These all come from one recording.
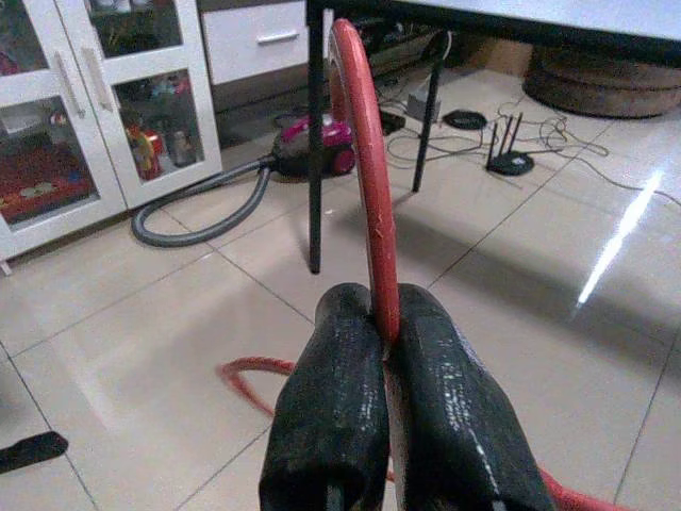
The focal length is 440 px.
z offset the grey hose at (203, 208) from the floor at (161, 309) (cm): 29.6
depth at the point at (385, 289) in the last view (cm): 7.4
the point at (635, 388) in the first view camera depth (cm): 92.1
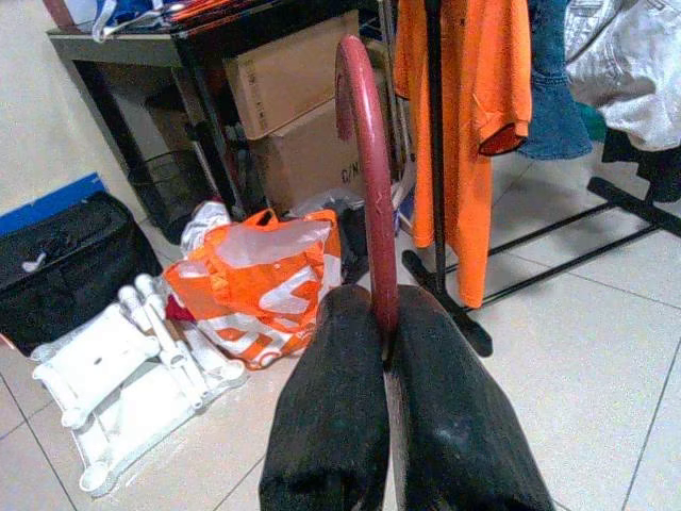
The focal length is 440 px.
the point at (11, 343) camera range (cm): 107.9
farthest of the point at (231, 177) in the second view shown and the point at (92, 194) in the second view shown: point at (92, 194) in the second view shown
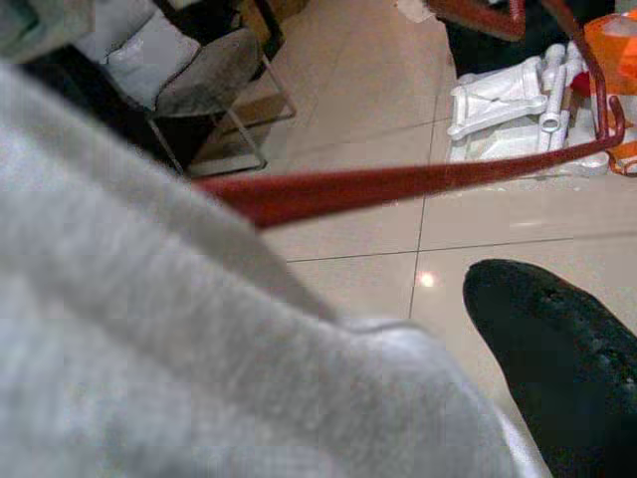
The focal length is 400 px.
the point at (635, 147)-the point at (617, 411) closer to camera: point at (617, 411)
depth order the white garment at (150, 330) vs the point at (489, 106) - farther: point at (489, 106)
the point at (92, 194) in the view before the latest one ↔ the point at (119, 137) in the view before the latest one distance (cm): 19.0
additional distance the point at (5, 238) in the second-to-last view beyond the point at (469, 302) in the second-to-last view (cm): 35.8
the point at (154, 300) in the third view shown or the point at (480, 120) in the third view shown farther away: point at (480, 120) in the third view shown
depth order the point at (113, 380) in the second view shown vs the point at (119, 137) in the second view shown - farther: point at (119, 137) in the second view shown
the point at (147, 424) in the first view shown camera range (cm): 82.3
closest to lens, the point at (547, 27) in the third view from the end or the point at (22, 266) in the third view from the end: point at (547, 27) in the third view from the end
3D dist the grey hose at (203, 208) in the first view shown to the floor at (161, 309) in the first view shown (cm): 40.4
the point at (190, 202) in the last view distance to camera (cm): 5.9
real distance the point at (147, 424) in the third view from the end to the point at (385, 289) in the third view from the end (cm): 89.9
